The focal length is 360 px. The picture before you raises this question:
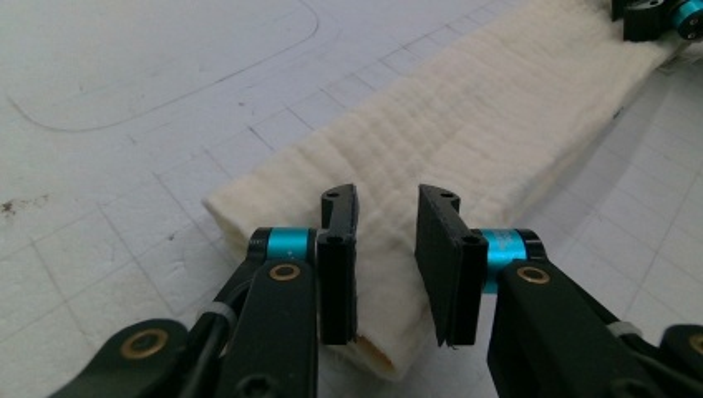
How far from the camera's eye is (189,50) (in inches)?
6.79

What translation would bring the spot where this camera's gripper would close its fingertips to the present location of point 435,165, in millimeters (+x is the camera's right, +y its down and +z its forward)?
(21, -20, 19)

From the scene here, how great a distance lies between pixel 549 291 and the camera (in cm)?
6.5

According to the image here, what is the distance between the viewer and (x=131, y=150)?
13.5cm

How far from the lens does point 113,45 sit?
0.551 ft

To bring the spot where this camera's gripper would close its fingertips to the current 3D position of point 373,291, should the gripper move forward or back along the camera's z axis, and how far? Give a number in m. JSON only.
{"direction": "back", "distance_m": 0.020}

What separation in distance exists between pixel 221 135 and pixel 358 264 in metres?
0.08

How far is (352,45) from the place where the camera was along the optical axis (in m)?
0.19

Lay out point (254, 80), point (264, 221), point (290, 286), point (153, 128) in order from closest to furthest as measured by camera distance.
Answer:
point (290, 286)
point (264, 221)
point (153, 128)
point (254, 80)

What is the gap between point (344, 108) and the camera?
16.1 centimetres

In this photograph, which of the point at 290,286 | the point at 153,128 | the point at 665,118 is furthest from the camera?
the point at 665,118

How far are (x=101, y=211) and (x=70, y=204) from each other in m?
0.01

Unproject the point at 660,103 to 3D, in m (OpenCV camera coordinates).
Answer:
(0.167, -0.052, 0.194)

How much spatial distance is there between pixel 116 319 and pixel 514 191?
129mm

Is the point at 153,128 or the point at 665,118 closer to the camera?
the point at 153,128

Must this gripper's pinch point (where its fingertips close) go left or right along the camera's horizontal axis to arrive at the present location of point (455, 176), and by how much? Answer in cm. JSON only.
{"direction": "right", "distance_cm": 2.7}

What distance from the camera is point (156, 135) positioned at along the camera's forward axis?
0.14 meters

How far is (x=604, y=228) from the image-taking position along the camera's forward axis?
14.0cm

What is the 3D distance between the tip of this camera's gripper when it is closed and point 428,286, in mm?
29

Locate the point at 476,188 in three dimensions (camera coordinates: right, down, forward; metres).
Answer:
(0.043, -0.004, 0.123)

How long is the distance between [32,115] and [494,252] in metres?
0.17

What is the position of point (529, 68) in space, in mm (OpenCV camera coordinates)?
(91, -67, 184)

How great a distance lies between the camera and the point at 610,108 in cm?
16.9

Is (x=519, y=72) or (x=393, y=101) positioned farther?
(x=519, y=72)

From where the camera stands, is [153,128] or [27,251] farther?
[153,128]

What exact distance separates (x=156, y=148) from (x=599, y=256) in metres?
0.17
